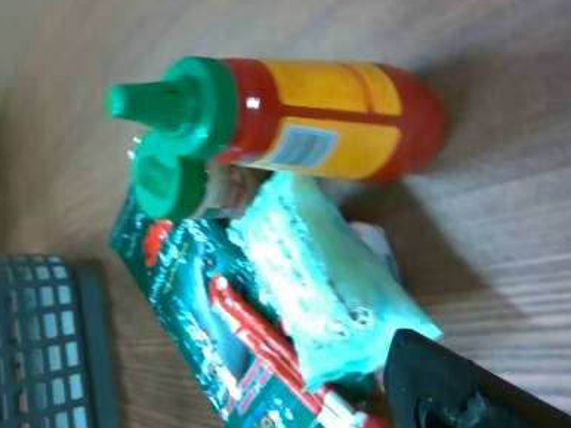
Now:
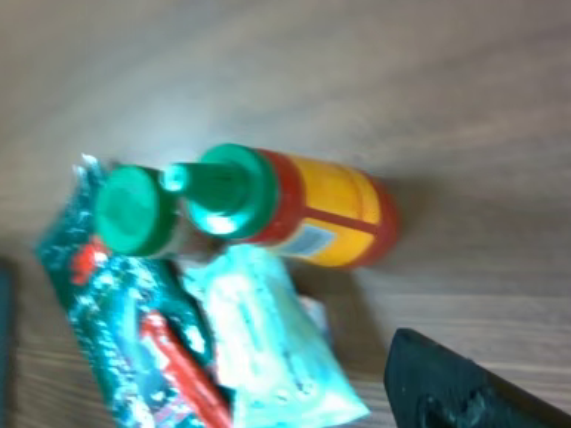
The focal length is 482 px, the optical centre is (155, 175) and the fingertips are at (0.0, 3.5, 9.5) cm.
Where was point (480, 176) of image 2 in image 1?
[530, 28]
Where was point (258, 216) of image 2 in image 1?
[218, 125]
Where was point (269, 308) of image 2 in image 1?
[306, 237]
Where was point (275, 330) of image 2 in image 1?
[316, 260]
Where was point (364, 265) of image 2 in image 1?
[411, 171]
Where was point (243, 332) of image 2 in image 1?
[285, 269]
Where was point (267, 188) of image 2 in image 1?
[221, 91]
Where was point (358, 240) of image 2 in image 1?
[376, 137]
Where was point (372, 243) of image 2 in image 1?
[399, 138]
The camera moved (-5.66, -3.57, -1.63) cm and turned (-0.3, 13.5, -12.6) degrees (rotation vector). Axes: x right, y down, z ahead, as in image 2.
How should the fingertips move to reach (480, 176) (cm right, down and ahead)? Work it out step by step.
In image 1: (530, 28)
Lens distortion: small
Without the rotation = (530, 28) rotated by (0.3, -13.5, 12.6) degrees = (393, 108)
Parallax in x = 393 - 480 = -87 px
Pixels from centre = 393 - 155 = 238 px
Depth = (focal length * move right - pixels from centre * move ahead) / parallax = (482 * (-5.66) - 238 * (-1.63)) / (-87) = (-2728.12 - (-387.94)) / (-87) = -2340.18 / (-87) = 26.9 cm
Right of the camera: about 18.4 cm
Down from the camera: about 0.1 cm
Offset = (right, down, depth) - fingertips = (18.4, 0.1, 26.9) - (0.0, 3.5, 9.5) = (18.4, -3.4, 17.4) cm
Between the fingers? no
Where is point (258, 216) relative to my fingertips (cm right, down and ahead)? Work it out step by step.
In image 1: (218, 125)
Lens distortion: small
Without the rotation = (218, 125) rotated by (0.3, -13.5, 12.6) degrees = (114, 125)
Parallax in x = 114 - 258 = -144 px
Pixels from centre = 114 - 155 = -41 px
Depth = (focal length * move right - pixels from centre * move ahead) / parallax = (482 * (-5.66) - (-41) * (-1.63)) / (-144) = (-2728.12 - 66.83) / (-144) = -2794.95 / (-144) = 19.4 cm
Right of the camera = (x - centre x) * depth / focal length = (258 - 155) * 19.4 / 482 = 4.1 cm
Down from the camera = (y - centre y) * depth / focal length = (216 - 175) * 19.4 / 482 = 1.7 cm
Offset = (right, down, depth) - fingertips = (4.1, 1.7, 19.4) - (0.0, 3.5, 9.5) = (4.1, -1.8, 9.9) cm
Between the fingers? no
